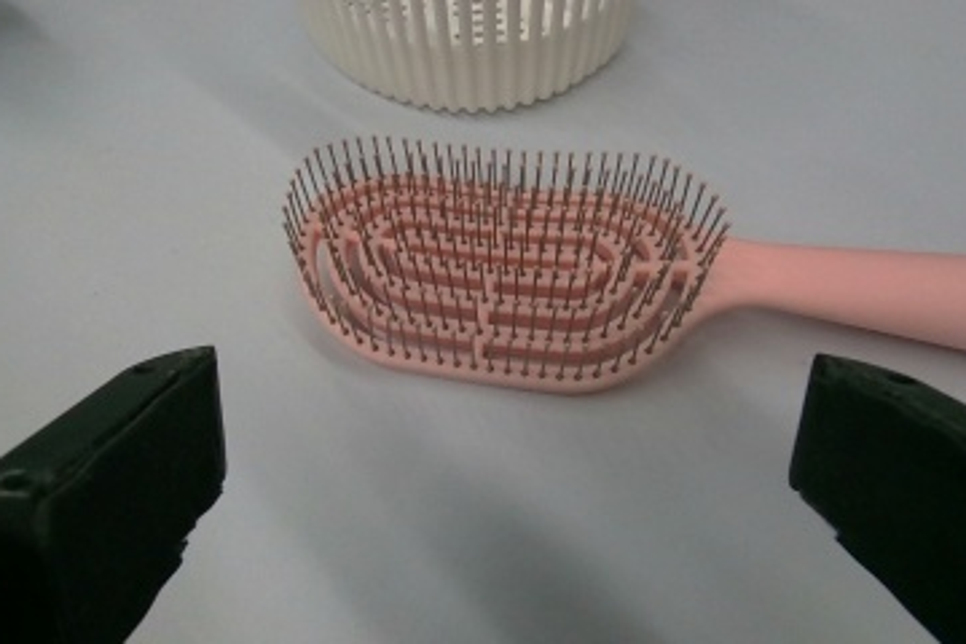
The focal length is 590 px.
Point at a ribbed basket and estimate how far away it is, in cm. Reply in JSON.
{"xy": [470, 46], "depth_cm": 19.6}
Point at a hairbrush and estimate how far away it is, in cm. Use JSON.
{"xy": [511, 283], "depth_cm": 16.8}
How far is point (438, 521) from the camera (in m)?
0.148
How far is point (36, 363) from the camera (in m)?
0.187
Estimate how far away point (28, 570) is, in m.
0.054
